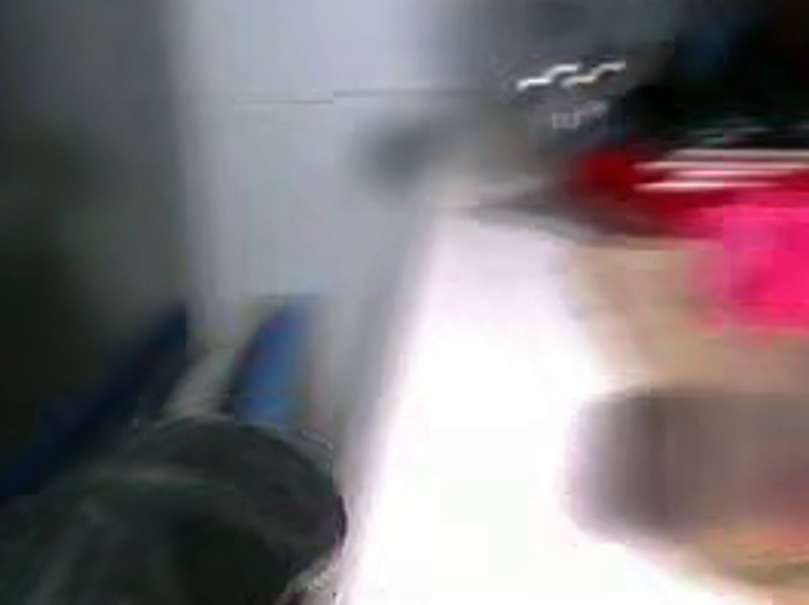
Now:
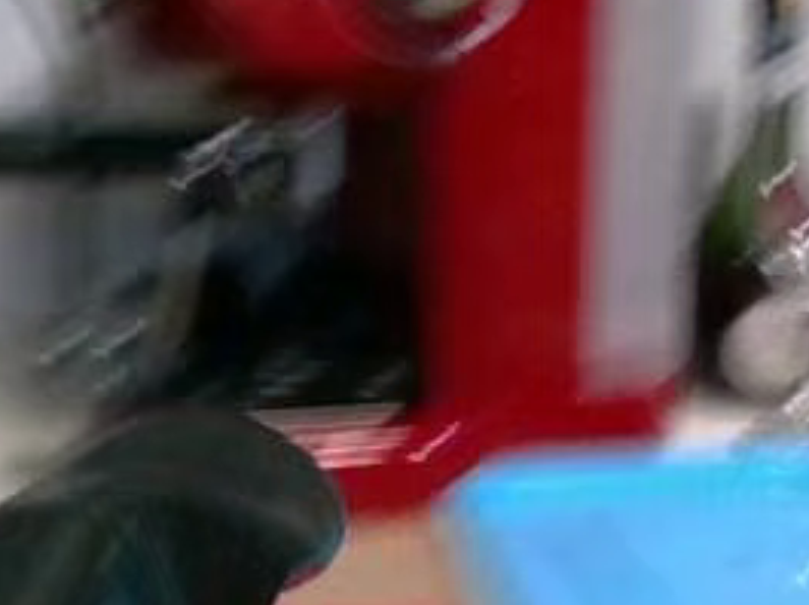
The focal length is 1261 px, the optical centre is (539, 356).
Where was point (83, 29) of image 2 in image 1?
out of view
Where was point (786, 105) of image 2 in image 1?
out of view
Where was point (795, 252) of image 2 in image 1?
out of view
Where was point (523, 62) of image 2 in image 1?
out of view
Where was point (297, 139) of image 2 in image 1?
out of view
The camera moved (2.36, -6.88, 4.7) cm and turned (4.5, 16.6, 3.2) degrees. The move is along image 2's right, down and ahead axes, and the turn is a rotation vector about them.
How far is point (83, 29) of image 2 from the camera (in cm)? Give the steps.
Match in image 1: out of view, so can't triangulate
Depth ≈ 50.1 cm
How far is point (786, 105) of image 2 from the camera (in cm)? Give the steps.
Match in image 1: out of view, so can't triangulate
Depth ≈ 67.7 cm
